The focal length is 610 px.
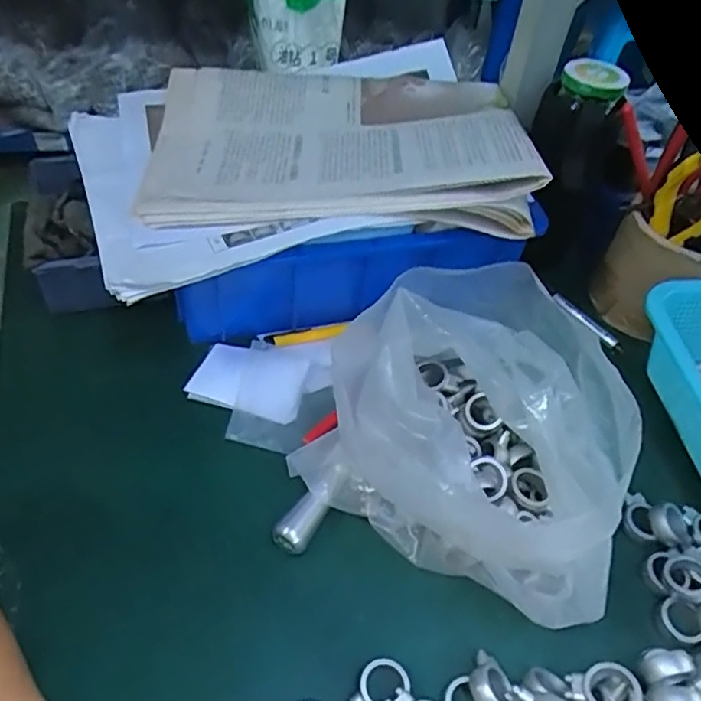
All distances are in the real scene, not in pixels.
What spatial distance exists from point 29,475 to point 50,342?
0.333 ft

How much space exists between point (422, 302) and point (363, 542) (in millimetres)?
148

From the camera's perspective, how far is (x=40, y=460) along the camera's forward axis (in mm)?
397

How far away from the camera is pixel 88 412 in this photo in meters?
0.42

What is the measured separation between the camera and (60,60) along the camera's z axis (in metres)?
1.89

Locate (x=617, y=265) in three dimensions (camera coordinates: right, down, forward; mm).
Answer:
(217, -69, 495)

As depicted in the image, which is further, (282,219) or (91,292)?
(91,292)

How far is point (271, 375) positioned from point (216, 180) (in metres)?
0.14

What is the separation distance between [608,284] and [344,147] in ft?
0.81

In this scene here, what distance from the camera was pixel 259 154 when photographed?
44.9cm

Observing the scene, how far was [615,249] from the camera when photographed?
0.49 m

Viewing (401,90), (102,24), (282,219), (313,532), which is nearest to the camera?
(313,532)

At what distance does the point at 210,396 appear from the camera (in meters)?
0.42

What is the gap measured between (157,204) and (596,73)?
0.33 meters

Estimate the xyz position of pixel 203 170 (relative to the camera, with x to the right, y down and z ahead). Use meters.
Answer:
(-0.106, -0.130, 0.440)

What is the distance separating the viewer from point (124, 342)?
452mm

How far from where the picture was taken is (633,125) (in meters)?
0.42

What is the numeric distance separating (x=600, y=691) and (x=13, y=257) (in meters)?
0.45

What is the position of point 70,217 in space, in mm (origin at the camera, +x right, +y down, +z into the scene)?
(-210, -100, 456)

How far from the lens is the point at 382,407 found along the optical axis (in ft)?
1.11

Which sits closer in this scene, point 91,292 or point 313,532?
point 313,532

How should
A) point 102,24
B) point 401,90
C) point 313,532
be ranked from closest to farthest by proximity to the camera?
point 313,532 < point 401,90 < point 102,24

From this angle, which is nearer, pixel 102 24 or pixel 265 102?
pixel 265 102
